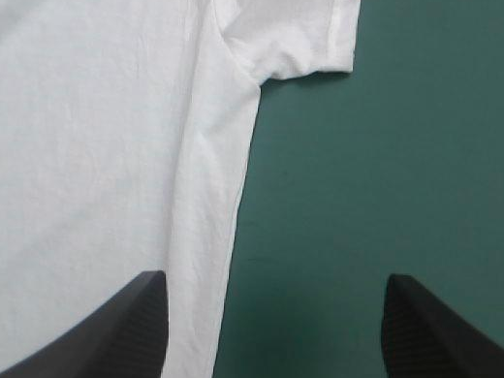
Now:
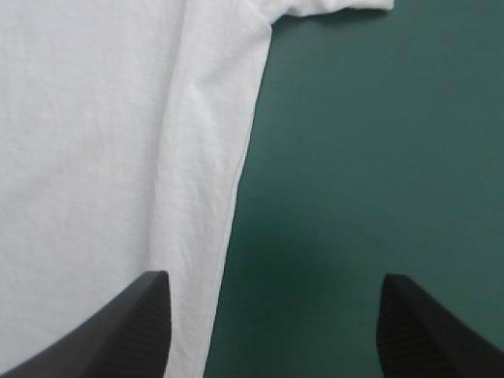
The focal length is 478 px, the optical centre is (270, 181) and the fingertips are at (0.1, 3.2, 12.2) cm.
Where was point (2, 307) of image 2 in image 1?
[49, 320]
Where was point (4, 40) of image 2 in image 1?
[54, 106]
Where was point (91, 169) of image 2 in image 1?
[121, 202]
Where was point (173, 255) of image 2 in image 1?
[186, 269]
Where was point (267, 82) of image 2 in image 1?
[258, 132]
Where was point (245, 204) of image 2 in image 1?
[244, 227]
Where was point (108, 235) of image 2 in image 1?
[134, 255]
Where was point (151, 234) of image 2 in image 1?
[169, 252]
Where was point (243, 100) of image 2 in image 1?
[239, 144]
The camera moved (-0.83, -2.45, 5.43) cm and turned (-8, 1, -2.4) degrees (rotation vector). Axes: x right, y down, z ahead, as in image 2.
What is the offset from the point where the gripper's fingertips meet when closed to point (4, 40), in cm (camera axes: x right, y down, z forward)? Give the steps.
Same point in image 1: (54, 106)
Lens distortion: small
Without the rotation = (54, 106) rotated by (8, -1, 2.4) degrees = (41, 25)
Shift in x = 41 − 4 = 37 px
Pixels from centre = 41 − 270 = -229 px
Depth = (focal length × move right − pixels from centre × move ahead) ÷ shift = (478 × (-0.83) − (-229) × 5.43) ÷ 37 = (-396.74 − (-1243.47)) ÷ 37 = 846.73 ÷ 37 = 22.9 cm
Right of the camera ≈ -12.6 cm
Down from the camera ≈ -6.6 cm
From the fingertips = (right, down, depth) − fingertips = (-12.6, -6.6, 22.9) − (0.1, 3.2, 12.2) = (-12.7, -9.8, 10.7) cm
Between the fingers? no
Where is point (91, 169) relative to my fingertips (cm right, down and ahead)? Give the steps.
Same point in image 1: (121, 202)
Lens distortion: small
Without the rotation = (121, 202) rotated by (8, -1, 2.4) degrees = (112, 129)
Shift in y = 129 − 169 = -40 px
Pixels from centre = 129 − 181 = -52 px
Depth = (focal length × move down − pixels from centre × move ahead) ÷ shift = (478 × (-2.45) − (-52) × 5.43) ÷ (-40) = (-1171.1 − (-282.36)) ÷ (-40) = -888.74 ÷ (-40) = 22.2 cm
Right of the camera = (x − centre x) × depth ÷ focal length = (91 − 270) × 22.2 ÷ 478 = -8.3 cm
Down from the camera = (y − centre y) × depth ÷ focal length = (169 − 181) × 22.2 ÷ 478 = -0.6 cm
From the fingertips = (right, down, depth) − fingertips = (-8.3, -0.6, 22.2) − (0.1, 3.2, 12.2) = (-8.4, -3.8, 10.0) cm
Between the fingers? no
